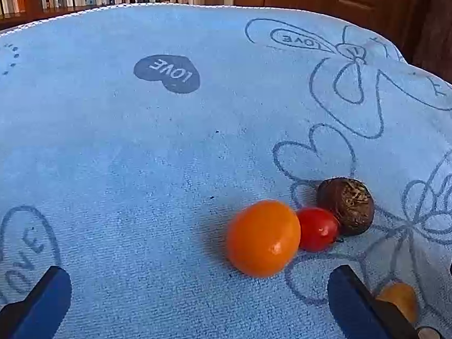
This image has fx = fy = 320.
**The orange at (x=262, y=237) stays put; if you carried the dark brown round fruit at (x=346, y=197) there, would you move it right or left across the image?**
Left.

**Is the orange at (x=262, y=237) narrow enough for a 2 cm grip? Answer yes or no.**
No.

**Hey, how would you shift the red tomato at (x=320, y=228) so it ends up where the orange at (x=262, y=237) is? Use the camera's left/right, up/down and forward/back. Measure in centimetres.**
3.6 cm to the left; 0.2 cm down; 1.3 cm back.

